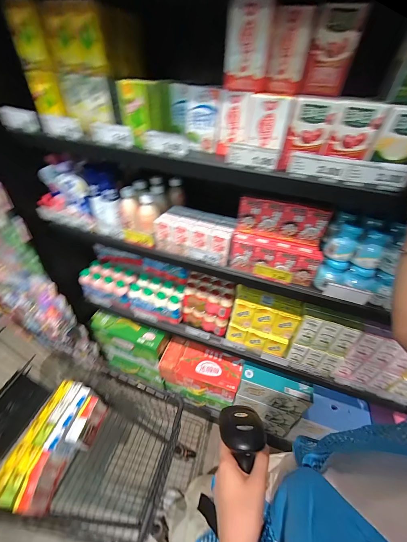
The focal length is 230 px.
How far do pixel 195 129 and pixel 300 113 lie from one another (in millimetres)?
210

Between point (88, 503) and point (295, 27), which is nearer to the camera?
point (295, 27)

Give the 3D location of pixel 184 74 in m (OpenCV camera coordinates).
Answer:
(-0.051, -0.527, 0.641)

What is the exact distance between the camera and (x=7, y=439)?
708 millimetres

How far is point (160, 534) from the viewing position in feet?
2.773

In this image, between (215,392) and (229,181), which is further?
(215,392)

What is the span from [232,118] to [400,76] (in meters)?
0.266

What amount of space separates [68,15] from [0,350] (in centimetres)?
87.5

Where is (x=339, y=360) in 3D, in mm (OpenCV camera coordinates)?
(421, 281, 688)

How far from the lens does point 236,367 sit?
98.5 cm

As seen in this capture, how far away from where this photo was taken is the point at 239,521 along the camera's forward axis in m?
0.254

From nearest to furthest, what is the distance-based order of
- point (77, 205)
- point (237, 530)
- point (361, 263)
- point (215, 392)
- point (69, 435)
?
point (237, 530)
point (361, 263)
point (77, 205)
point (69, 435)
point (215, 392)

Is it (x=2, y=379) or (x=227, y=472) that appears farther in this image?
(x=2, y=379)

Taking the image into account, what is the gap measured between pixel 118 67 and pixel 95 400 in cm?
99.0

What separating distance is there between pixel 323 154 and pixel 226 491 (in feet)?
1.747

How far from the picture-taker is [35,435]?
75.8 centimetres

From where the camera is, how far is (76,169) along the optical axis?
655 millimetres

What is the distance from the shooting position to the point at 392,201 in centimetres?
40.2

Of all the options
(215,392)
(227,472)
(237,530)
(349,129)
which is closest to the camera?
(237,530)

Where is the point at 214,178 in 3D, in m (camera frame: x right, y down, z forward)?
(0.023, -0.180, 0.457)

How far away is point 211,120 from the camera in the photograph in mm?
473

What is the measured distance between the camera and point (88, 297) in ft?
3.084

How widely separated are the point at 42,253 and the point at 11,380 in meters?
0.449
